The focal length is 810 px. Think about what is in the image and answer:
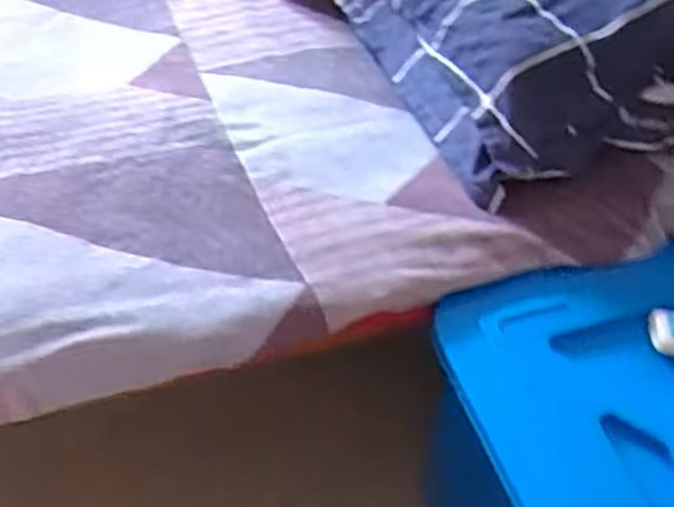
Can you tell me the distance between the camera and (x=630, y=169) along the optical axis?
1.091 m

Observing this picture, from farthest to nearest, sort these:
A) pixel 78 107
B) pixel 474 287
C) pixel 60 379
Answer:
pixel 78 107 → pixel 474 287 → pixel 60 379

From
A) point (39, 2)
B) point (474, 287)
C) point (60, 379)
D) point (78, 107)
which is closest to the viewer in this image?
point (60, 379)

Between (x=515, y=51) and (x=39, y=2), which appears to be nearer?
(x=515, y=51)

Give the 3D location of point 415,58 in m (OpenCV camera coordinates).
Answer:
(0.117, -0.291, 1.196)

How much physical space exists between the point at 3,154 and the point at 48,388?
389mm

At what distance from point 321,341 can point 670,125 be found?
57.2 centimetres

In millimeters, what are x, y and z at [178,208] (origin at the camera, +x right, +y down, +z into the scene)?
(-210, -60, 1059)

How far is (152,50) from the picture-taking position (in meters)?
1.360

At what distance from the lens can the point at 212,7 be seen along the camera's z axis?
4.449 feet

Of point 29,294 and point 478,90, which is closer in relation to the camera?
point 29,294

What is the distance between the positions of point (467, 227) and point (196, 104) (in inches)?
17.64

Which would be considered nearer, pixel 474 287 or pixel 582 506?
pixel 582 506

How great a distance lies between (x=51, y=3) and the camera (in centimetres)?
133.6

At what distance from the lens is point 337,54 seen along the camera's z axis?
4.355 ft

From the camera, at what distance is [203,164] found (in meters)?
1.123

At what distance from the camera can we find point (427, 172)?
112.7cm

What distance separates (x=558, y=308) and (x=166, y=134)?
23.62 inches

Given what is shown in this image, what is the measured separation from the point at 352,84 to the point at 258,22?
0.207 m

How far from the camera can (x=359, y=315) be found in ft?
3.211

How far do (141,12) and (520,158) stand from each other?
68.6 centimetres

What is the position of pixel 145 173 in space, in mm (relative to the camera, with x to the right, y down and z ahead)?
(-262, -109, 1091)

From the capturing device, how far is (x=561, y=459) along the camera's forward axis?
929 mm
